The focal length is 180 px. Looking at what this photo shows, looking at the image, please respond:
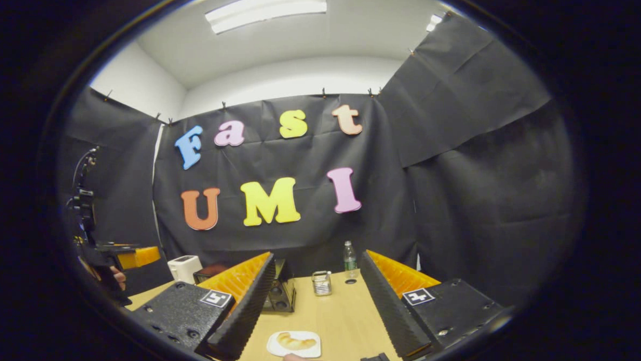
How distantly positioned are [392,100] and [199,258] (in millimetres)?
1846

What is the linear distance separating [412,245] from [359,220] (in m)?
0.41

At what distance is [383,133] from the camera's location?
115.3 centimetres

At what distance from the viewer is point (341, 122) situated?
3.955ft

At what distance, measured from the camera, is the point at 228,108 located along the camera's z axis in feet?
3.99

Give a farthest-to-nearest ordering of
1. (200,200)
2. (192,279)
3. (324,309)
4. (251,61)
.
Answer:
(251,61), (200,200), (192,279), (324,309)

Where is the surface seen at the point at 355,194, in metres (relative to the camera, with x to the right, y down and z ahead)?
(0.215, 0.098, 1.050)

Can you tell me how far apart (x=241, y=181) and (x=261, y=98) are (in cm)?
86.4

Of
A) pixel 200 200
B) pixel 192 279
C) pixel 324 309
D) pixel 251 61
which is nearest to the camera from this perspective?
pixel 324 309

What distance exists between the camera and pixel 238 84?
1864 millimetres

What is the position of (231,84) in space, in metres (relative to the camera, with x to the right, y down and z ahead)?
(-1.237, -1.560, 1.867)

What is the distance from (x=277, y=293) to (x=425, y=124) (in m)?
1.10

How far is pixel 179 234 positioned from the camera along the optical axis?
2.847ft

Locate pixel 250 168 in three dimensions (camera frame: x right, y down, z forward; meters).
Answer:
(-0.460, -0.090, 1.090)

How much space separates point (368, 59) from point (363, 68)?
1.379ft

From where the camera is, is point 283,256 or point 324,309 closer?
point 324,309

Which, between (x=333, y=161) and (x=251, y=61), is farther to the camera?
(x=251, y=61)

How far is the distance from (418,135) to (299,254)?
1.04 meters

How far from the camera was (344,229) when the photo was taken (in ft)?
3.28

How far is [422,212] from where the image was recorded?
0.89m

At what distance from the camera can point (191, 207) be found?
0.95 metres

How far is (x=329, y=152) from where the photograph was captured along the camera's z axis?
1138mm
